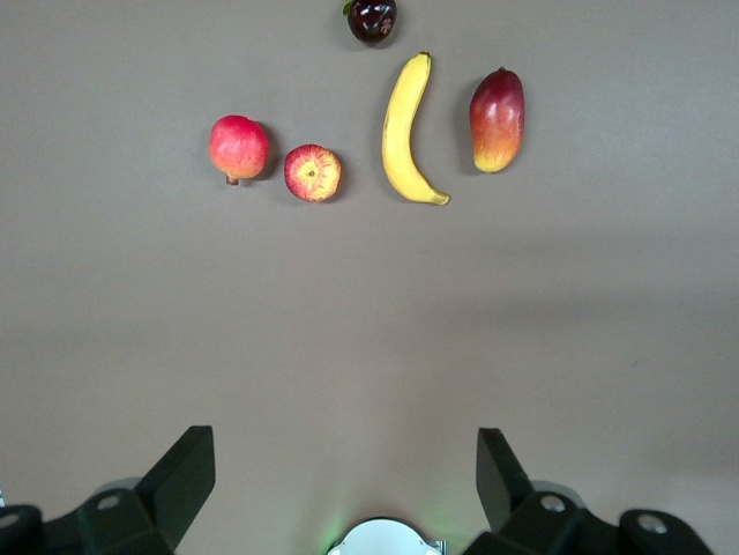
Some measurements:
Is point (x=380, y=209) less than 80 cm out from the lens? yes
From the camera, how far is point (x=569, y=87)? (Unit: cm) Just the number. 57.9
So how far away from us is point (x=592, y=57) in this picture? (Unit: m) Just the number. 0.570
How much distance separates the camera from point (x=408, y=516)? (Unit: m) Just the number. 0.730
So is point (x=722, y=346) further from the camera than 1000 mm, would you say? no
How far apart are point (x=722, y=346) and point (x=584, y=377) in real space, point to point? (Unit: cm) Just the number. 19.6
